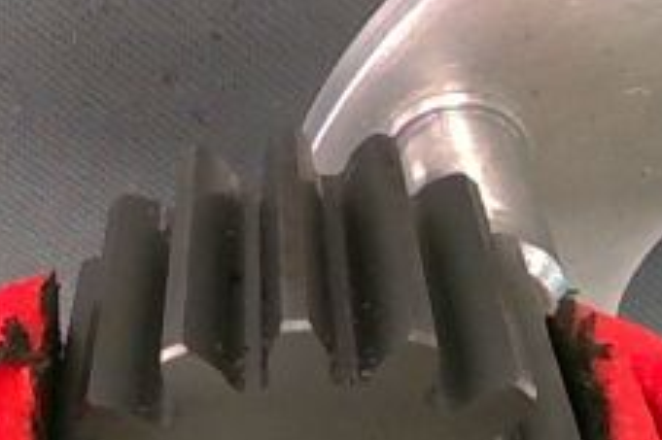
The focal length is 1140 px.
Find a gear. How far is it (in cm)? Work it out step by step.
Location: (313, 365)
Opposite edges: (62, 409), (567, 409)
Size in pixels = 567 − 62 = 505 px
True size ≈ 3.6 cm
Distance from the camera = focal length × true size / size in pixels = 1140 × 3.6 / 505 = 8.1 cm
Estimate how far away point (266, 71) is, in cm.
13.9
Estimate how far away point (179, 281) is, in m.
0.082
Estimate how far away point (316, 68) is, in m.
0.138
